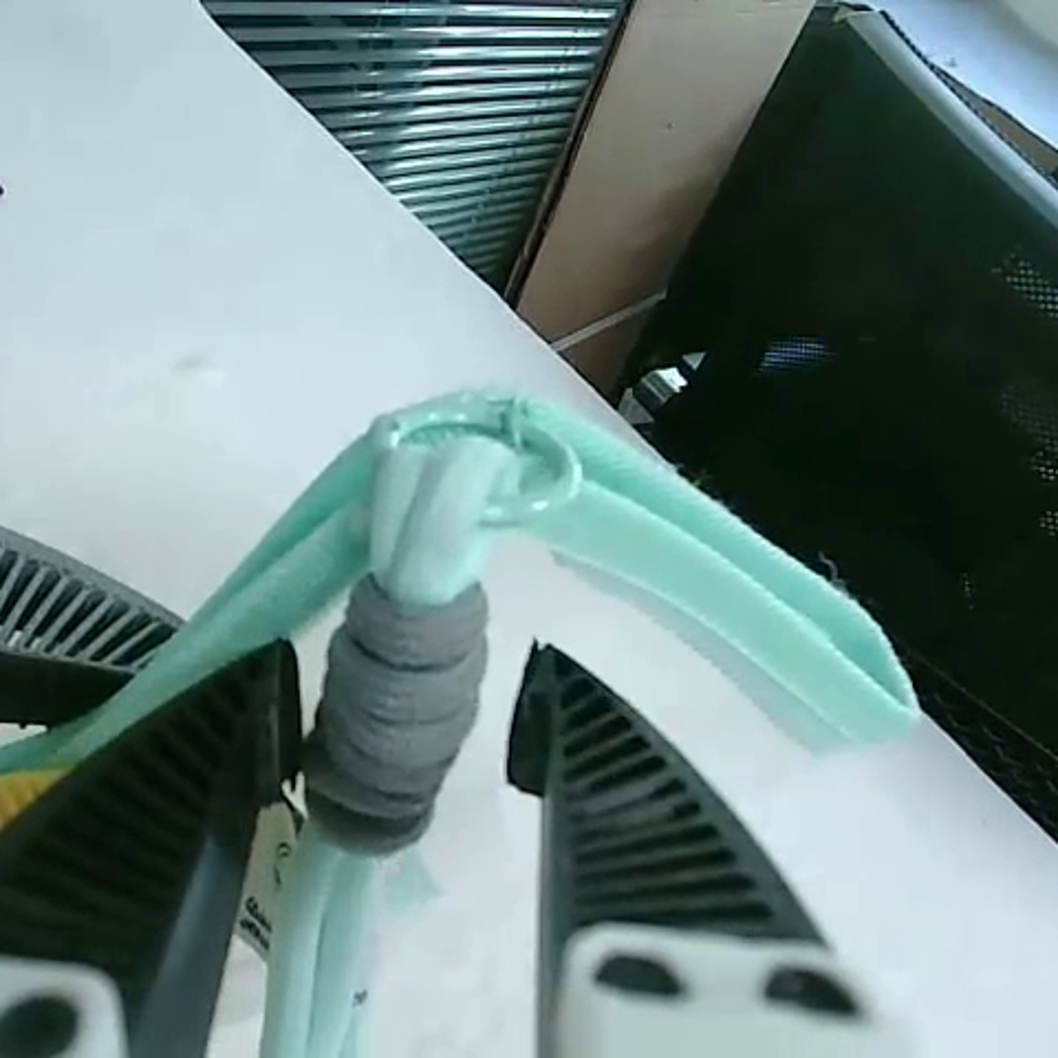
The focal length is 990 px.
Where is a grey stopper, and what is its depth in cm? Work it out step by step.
Location: (397, 710)
Opposite edges: (321, 696), (467, 731)
Apparent size = √((467 - 321)² + (731 - 696)²) = 150 px
Physical size ≈ 1.9 cm
Distance from the camera = focal length × physical size / apparent size = 990 × 1.9 / 150 = 12.5 cm
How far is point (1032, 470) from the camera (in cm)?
52.6
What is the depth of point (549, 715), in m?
0.116
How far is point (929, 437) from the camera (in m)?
0.570
